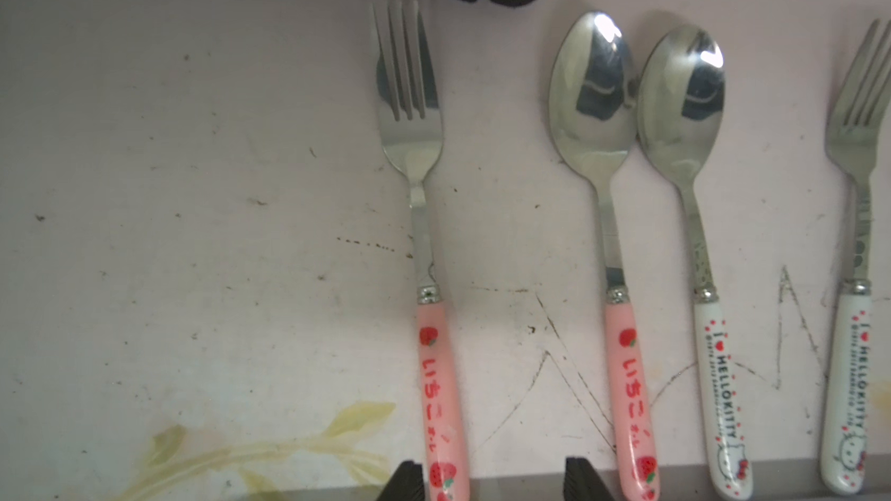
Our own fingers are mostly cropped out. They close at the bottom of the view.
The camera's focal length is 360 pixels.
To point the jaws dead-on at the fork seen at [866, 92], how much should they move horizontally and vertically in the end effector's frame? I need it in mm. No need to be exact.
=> right by 154, up by 86
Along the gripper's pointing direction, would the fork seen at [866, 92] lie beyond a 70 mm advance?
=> Yes.
